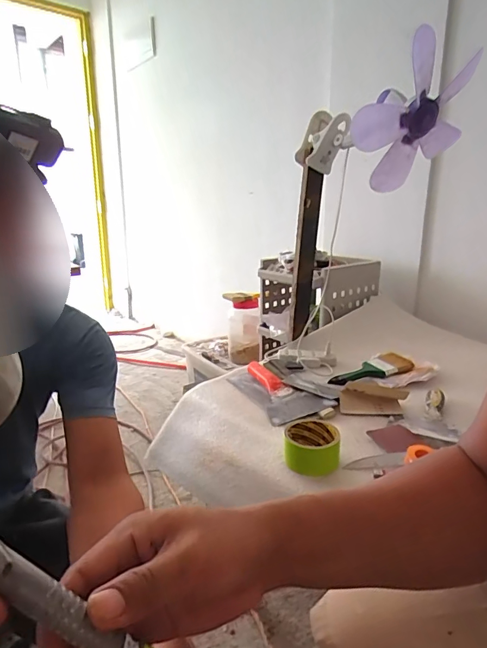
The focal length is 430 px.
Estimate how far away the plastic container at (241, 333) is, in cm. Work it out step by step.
Opposite edges: (240, 292), (243, 365)
Physical size ≈ 30.6 cm
Size in pixels = sqrt((243 - 240)^2 + (365 - 292)^2) = 73 px
Distance from the camera = focal length * physical size / size in pixels = 430 * 30.6 / 73 = 180.2 cm
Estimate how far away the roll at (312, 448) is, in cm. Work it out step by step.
Opposite edges: (312, 419), (312, 477)
Physical size ≈ 9.3 cm
Size in pixels = 477 - 419 = 58 px
Distance from the camera = focal length * physical size / size in pixels = 430 * 9.3 / 58 = 68.9 cm
